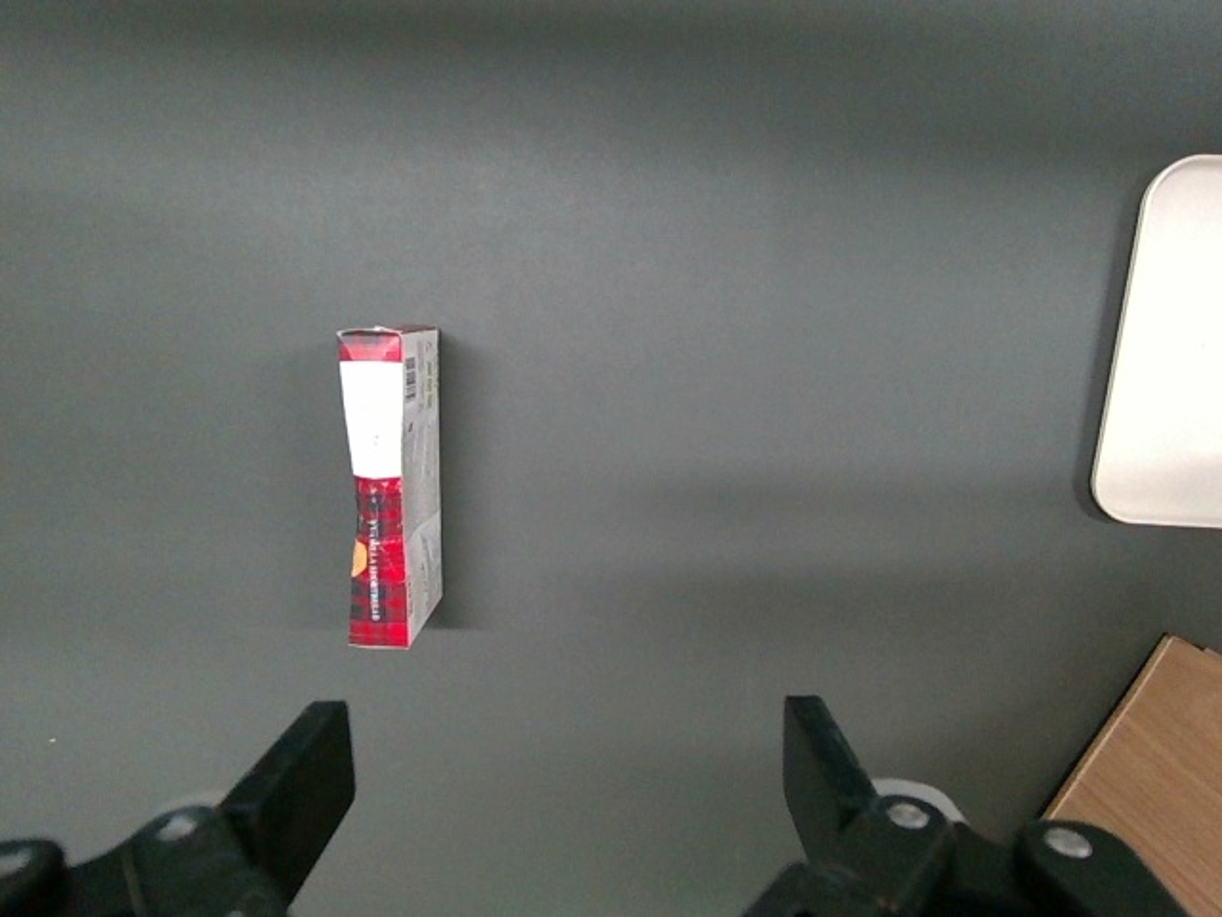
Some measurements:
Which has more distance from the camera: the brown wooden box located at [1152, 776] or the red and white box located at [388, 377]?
the brown wooden box
